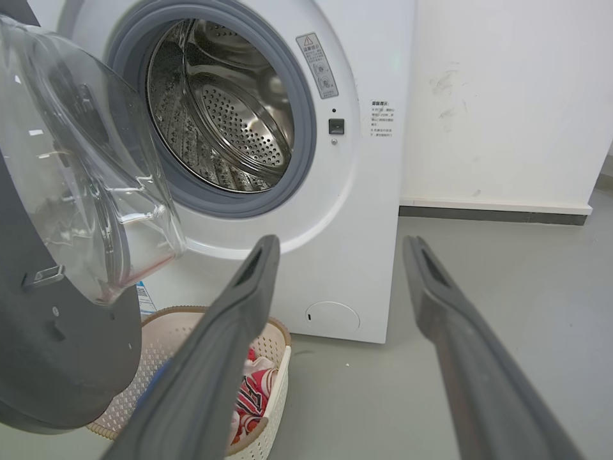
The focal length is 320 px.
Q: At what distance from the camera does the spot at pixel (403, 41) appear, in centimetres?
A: Around 35.5 centimeters.
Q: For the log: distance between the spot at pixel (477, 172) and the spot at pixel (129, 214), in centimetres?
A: Around 101.3 centimeters.
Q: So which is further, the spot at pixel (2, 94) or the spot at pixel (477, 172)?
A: The spot at pixel (477, 172).
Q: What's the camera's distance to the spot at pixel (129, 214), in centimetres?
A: Around 28.7 centimeters.
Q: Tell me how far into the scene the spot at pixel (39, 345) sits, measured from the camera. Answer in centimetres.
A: Around 19.8 centimeters.
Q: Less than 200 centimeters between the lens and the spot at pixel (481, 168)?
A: Yes.
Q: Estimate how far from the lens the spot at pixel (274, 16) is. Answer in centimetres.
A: Around 39.2 centimeters.
